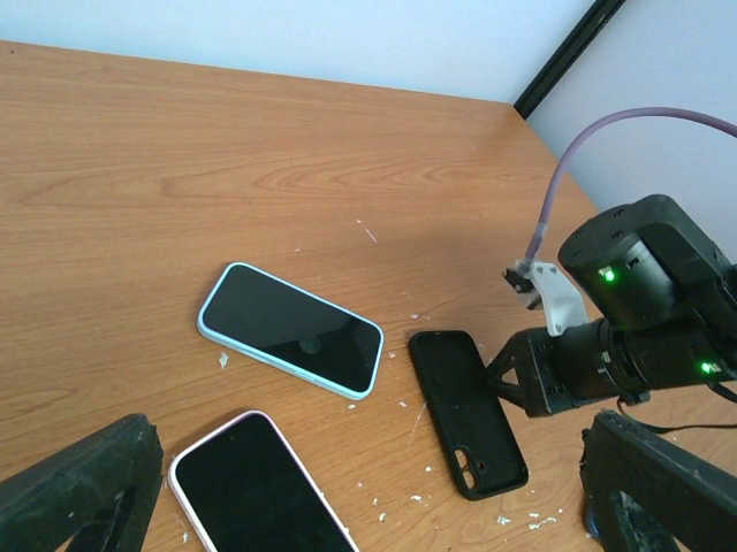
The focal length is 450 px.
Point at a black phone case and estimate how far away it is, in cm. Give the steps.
Pixel: (469, 420)
Endpoints: (435, 331), (497, 493)
Size in the image = sqrt((497 - 435)^2 + (493 - 331)^2) = 173 px
Physical size: about 15.1 cm
Depth = focal length * physical size / size in the image = 450 * 15.1 / 173 = 39.3 cm
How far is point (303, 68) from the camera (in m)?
0.624
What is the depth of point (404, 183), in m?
0.577
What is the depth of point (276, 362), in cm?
35.3
